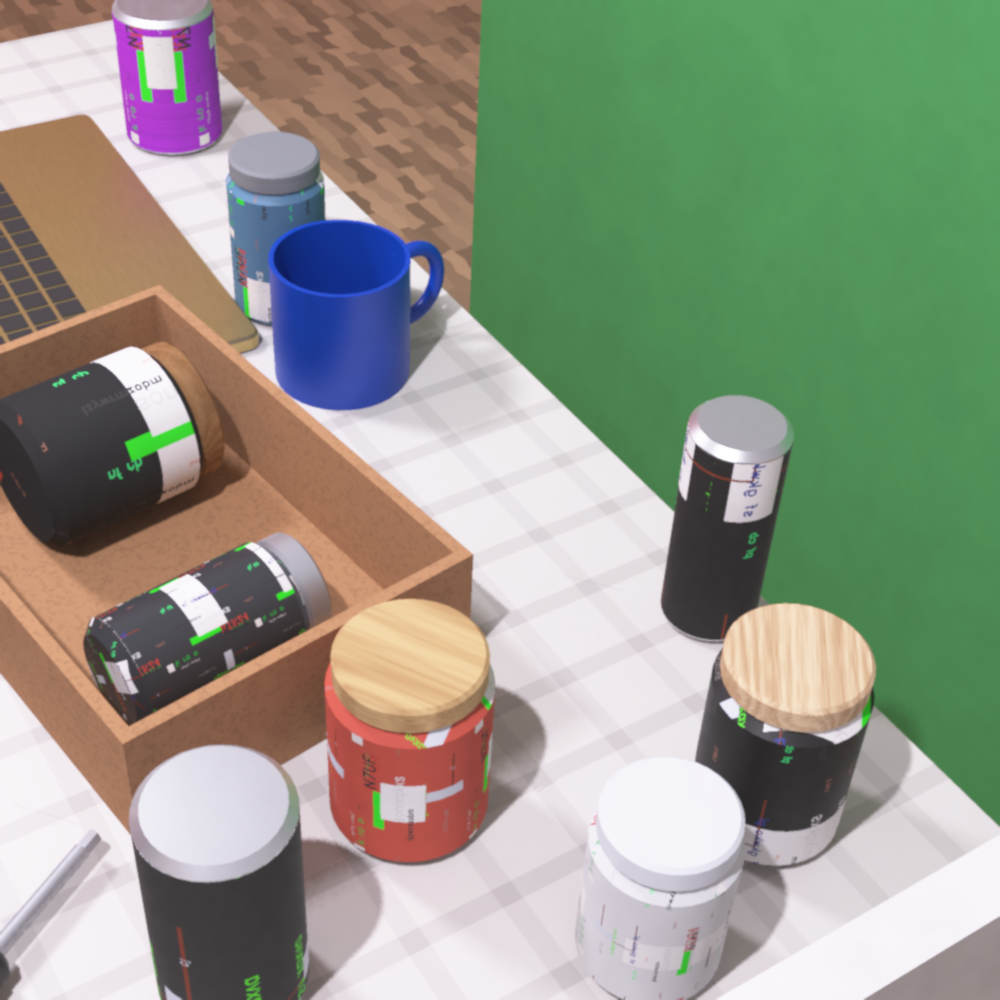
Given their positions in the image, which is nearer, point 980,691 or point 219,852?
point 219,852

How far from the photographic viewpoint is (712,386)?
1499 mm

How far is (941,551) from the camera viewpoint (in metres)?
1.297

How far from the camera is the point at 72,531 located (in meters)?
0.865

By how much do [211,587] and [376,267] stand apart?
0.312 meters

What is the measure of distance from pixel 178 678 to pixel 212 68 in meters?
0.604

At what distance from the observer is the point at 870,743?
0.822m

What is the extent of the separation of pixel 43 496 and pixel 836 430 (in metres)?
0.737

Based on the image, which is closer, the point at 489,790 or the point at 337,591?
the point at 489,790

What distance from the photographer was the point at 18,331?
103.4 cm

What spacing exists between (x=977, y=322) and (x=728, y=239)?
28.8cm

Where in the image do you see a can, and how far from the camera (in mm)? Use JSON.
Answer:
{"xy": [222, 876], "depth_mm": 603}

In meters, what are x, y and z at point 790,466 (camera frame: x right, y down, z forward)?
(0.260, -0.030, 1.436)

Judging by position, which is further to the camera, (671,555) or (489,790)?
(671,555)

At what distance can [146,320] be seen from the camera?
0.971 metres

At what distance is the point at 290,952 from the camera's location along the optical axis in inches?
26.07

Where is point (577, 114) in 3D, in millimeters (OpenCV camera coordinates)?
(75, -372, 1544)

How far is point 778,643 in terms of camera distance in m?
0.718
